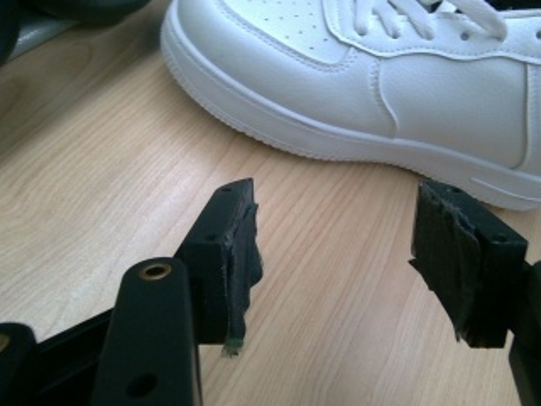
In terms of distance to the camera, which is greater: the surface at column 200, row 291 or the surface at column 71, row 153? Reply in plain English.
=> I think the surface at column 71, row 153.
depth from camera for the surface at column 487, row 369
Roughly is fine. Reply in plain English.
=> It's 0.20 meters away.
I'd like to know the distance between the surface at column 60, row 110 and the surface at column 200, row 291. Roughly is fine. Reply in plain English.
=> About 0.16 meters apart.
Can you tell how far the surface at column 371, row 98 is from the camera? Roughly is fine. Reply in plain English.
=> I'd estimate 0.18 meters.
